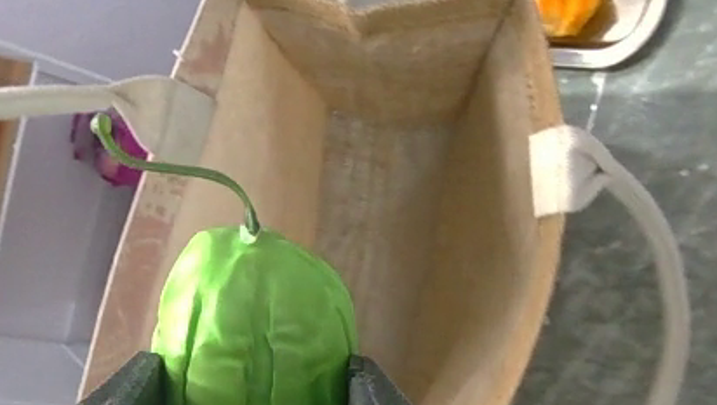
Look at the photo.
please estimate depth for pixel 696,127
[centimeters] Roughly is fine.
46
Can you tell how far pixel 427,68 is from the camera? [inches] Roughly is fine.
16
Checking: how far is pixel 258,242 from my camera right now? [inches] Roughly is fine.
6
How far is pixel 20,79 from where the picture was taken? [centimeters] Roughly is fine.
61
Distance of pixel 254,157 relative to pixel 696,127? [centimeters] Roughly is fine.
26
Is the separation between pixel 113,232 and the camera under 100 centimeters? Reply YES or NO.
YES
